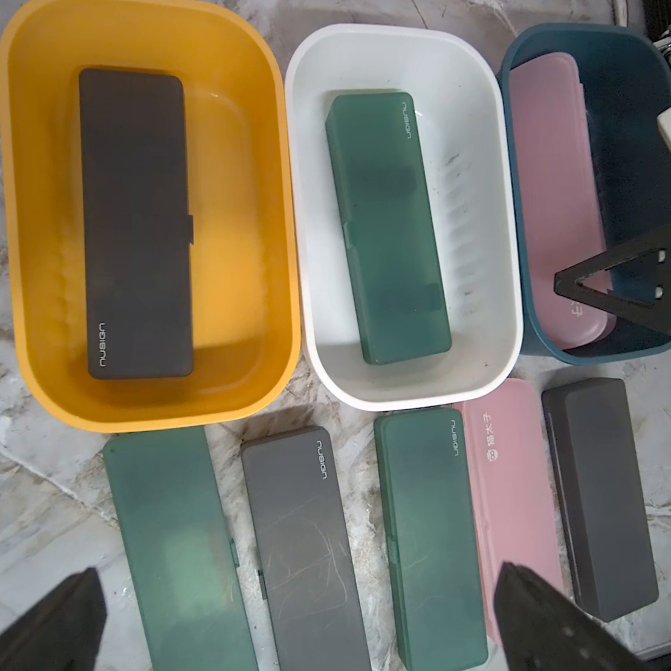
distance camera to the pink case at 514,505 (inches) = 13.5
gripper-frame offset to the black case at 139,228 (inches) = 4.2 left, 1.5 up, 8.5 forward
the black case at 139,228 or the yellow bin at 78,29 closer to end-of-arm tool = black case
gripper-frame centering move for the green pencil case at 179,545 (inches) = 3.2 left, 5.7 down
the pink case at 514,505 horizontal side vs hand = right
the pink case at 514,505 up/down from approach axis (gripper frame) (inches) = 6.7 down
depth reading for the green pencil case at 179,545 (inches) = 11.0
